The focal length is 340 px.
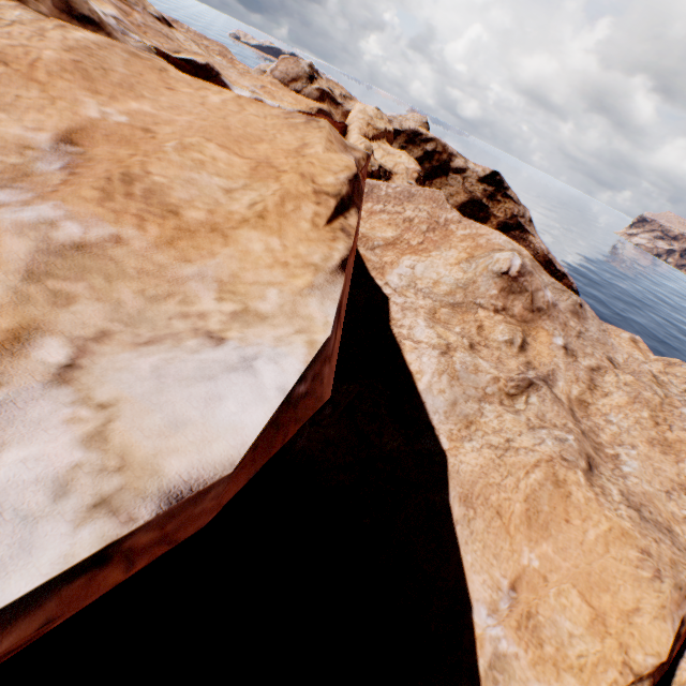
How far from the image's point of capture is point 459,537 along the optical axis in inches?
452

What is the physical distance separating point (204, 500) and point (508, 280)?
20544mm

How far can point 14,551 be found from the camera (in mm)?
1926

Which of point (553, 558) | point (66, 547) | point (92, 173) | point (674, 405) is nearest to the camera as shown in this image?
point (66, 547)

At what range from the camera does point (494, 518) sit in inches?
456

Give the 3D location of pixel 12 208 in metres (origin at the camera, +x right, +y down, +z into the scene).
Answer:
(-3.56, -1.45, 3.69)

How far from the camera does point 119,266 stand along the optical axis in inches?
151

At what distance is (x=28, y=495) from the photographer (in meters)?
2.07

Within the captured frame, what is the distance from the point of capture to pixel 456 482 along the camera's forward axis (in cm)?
1241

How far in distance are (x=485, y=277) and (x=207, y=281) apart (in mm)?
19121

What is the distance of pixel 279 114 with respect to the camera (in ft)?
25.6

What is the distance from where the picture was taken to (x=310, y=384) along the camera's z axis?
12.6 ft

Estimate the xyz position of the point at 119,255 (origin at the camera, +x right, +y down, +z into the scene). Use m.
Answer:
(-2.55, -1.00, 3.91)

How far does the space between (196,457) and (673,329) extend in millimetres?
81970

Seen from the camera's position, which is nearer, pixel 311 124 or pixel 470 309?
pixel 311 124

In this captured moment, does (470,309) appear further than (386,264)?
No

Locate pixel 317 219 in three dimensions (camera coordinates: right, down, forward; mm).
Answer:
(-411, -2020, 5598)

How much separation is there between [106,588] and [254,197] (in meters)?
5.03

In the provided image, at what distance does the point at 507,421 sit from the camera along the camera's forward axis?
14.3 metres

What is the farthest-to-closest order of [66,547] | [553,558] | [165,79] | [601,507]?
[601,507]
[553,558]
[165,79]
[66,547]

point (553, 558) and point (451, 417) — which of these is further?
point (451, 417)

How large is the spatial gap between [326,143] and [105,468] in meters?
7.25

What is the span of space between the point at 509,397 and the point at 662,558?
7.05m
